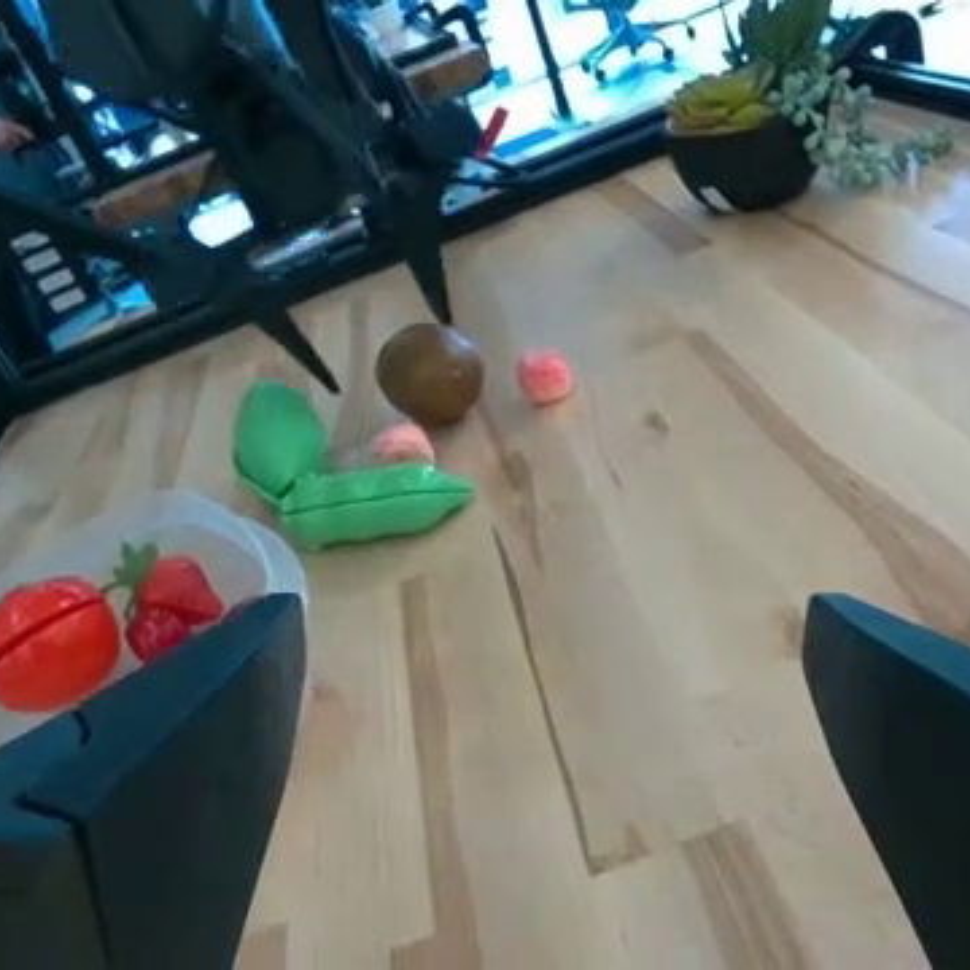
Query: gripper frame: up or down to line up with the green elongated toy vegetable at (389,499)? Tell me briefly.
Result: The gripper should go down.
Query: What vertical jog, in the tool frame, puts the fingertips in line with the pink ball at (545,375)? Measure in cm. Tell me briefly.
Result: You'd move 4.4 cm down.
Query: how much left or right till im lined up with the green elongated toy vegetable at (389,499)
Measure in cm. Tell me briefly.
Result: Looks like 5.8 cm left.
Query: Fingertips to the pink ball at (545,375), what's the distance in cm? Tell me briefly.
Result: Looks like 32.5 cm.
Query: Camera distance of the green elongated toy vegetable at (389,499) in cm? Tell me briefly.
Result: Around 37.6 cm.
